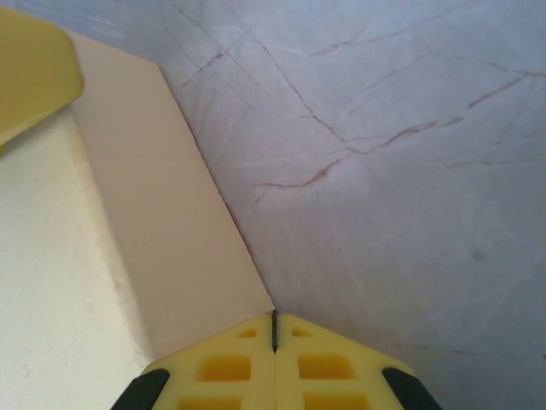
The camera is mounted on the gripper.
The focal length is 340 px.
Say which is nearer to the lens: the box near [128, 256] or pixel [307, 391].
Pixel [307, 391]

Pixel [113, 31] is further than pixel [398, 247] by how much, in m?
0.071 m

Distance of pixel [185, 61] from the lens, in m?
0.119 m

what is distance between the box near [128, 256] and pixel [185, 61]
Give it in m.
0.076 m

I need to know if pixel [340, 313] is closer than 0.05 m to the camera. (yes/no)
No

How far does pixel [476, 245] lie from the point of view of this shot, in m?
0.067 m

